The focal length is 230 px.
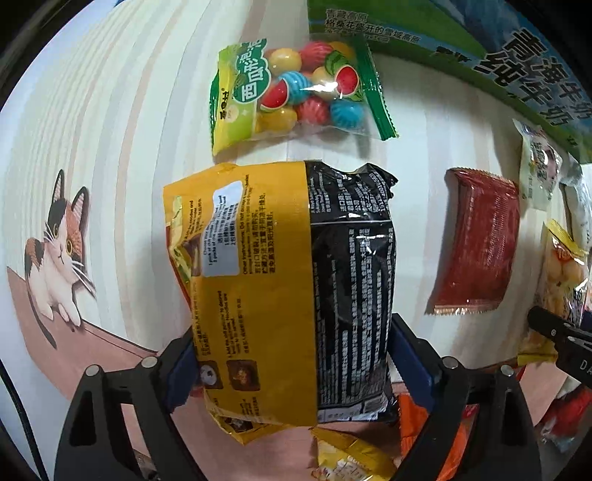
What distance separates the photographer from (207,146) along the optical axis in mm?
117

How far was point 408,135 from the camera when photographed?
108 mm

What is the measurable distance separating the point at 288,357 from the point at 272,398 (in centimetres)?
2.3

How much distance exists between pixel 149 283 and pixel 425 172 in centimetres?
18.8

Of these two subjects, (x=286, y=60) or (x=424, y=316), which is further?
(x=424, y=316)

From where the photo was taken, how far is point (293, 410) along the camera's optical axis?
0.09m

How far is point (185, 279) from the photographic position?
0.324ft

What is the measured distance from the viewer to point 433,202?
113 millimetres

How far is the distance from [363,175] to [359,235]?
3.4cm

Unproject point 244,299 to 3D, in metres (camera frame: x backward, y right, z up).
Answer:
(-0.086, -0.020, -0.019)

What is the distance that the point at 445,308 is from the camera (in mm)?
120

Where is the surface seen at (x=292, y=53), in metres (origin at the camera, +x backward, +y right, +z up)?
(-0.085, -0.002, 0.101)

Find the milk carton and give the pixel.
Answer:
[518,56]

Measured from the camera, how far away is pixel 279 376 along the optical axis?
8.6 centimetres

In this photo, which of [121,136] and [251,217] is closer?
[251,217]

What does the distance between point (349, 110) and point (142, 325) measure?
0.19m

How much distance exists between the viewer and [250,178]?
99mm
